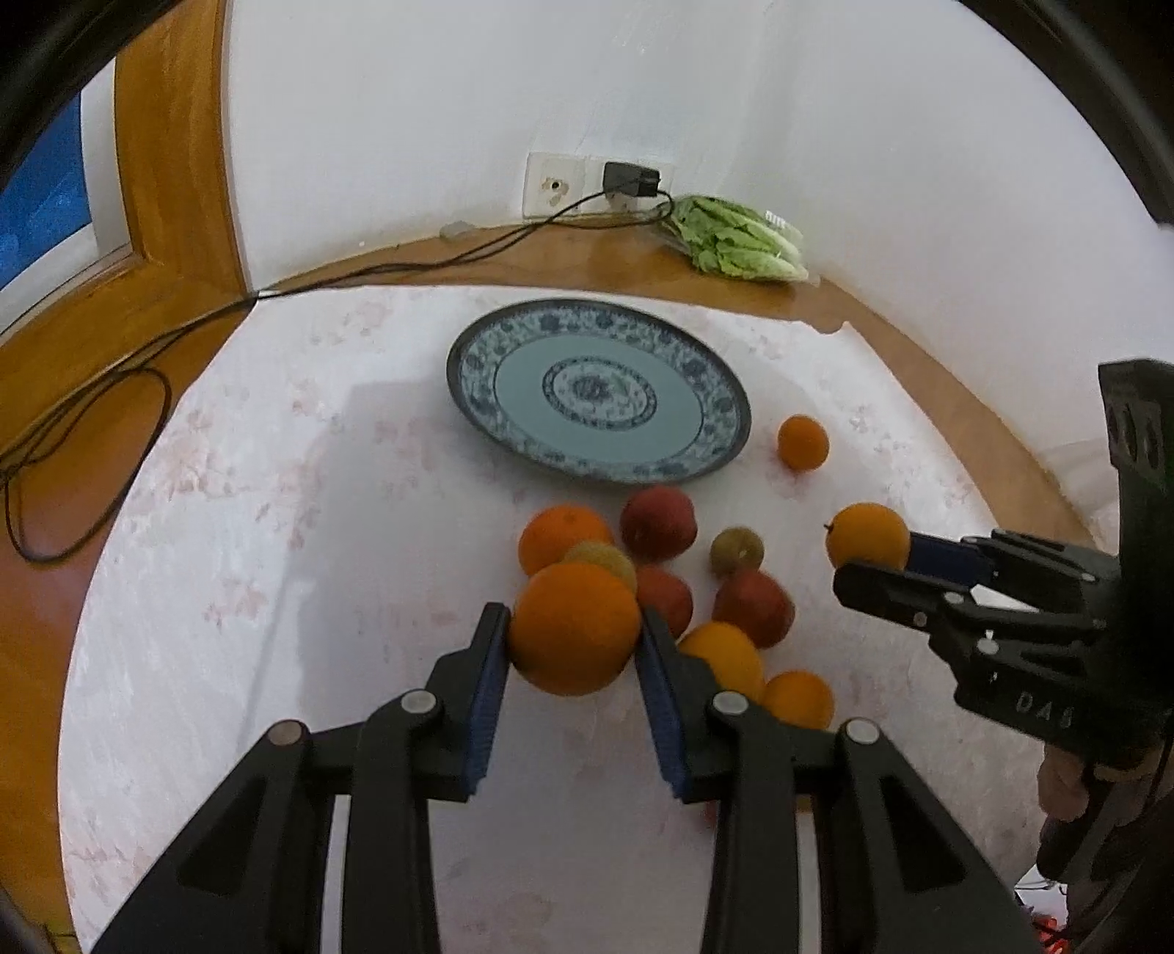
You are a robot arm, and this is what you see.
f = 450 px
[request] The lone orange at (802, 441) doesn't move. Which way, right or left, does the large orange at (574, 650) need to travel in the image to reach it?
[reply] right
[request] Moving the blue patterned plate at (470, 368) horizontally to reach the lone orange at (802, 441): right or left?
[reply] right
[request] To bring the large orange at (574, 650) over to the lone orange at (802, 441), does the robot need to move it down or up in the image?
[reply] up
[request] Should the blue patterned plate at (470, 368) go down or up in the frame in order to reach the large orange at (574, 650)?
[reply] down
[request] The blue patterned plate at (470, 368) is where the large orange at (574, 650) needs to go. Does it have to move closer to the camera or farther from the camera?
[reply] farther
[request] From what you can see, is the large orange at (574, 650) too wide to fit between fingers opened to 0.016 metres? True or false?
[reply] true
